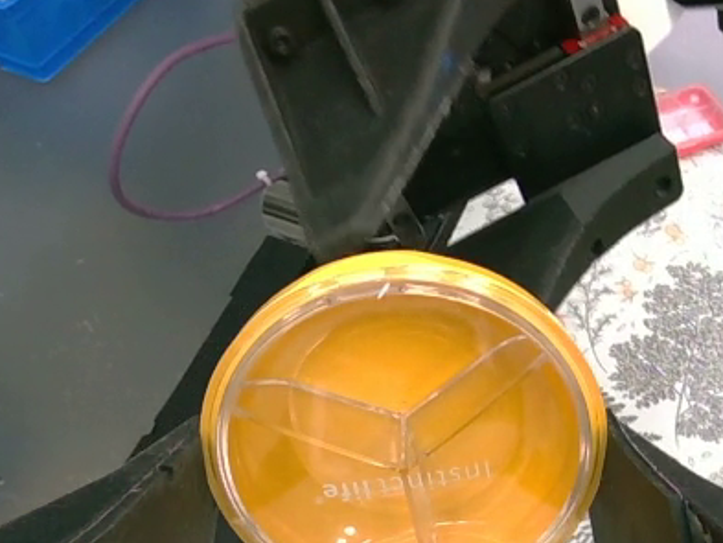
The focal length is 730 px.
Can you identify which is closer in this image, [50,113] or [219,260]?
[219,260]

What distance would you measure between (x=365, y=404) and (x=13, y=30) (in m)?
0.683

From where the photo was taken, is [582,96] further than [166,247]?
No

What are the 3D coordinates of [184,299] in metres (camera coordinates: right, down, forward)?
(-0.136, 0.022, 0.571)

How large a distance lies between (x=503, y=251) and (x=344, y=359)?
108 mm

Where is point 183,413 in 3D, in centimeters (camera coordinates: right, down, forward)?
(-12.5, 10.0, 51.2)

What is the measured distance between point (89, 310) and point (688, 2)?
0.479m

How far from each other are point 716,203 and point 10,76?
0.669m

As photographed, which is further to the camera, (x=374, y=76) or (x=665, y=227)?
(x=665, y=227)

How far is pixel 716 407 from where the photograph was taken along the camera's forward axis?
0.485 metres

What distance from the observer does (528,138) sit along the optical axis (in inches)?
8.89

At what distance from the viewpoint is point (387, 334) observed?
127 mm

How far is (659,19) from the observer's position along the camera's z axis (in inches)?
9.63

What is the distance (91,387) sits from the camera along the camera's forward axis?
1.740 ft

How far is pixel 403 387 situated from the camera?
0.129 m

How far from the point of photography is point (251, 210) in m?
0.621

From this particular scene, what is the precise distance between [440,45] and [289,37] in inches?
1.65

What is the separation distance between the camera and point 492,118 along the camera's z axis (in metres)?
0.224

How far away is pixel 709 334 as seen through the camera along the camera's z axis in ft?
1.710

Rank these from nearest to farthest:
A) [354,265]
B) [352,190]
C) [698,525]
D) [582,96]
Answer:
[698,525] → [354,265] → [352,190] → [582,96]

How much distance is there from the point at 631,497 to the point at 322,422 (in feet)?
0.182

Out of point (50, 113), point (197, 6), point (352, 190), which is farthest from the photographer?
point (197, 6)

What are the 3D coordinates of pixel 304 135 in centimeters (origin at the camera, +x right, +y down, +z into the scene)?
(-1.2, -3.0, 16.7)
